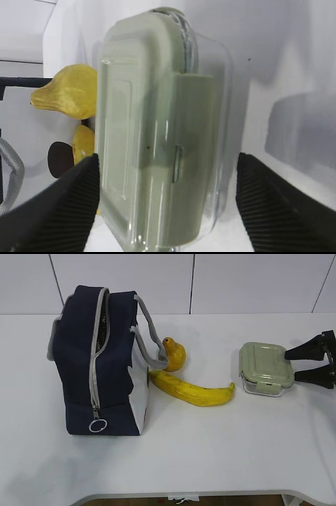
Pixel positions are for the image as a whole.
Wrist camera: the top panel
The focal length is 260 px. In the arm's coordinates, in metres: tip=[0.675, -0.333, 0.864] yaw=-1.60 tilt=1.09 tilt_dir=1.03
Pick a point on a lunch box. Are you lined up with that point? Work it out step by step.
Lunch box: pixel (157, 137)
Spot straight below the gripper: (170, 170)
Offset right in the picture ≈ -0.004 m
Offset up in the picture ≈ 0.016 m
Picture right, in the arm's axes = (cos(yaw), sin(yaw)) = (cos(-1.60), sin(-1.60)) = (-0.029, -1.000)
Picture up, in the arm's axes = (-sin(yaw), cos(yaw)) = (1.000, -0.029)
Move = offset right × picture right + offset up × picture up = -0.004 × (-0.029, -1.000) + 0.016 × (1.000, -0.029) = (0.016, 0.004) m
Target = tip + move = (0.675, -0.333) + (0.016, 0.004) = (0.691, -0.329) m
Length of the move = √(0.016² + 0.004²) = 0.016 m
Lined up (within 0.02 m)? 0.016 < 0.02, so yes
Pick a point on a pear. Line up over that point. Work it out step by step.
Pear: pixel (68, 96)
Spot straight below the gripper: (170, 170)
Offset right in the picture ≈ -0.237 m
Offset up in the picture ≈ 0.054 m
Picture right, in the arm's axes = (cos(yaw), sin(yaw)) = (cos(-1.60), sin(-1.60)) = (-0.029, -1.000)
Picture up, in the arm's axes = (-sin(yaw), cos(yaw)) = (1.000, -0.029)
Move = offset right × picture right + offset up × picture up = -0.237 × (-0.029, -1.000) + 0.054 × (1.000, -0.029) = (0.061, 0.235) m
Target = tip + move = (0.675, -0.333) + (0.061, 0.235) = (0.736, -0.098) m
Length of the move = √(0.061² + 0.235²) = 0.243 m
Already lined up (within 0.02 m)? 0.243 ≥ 0.02, so no
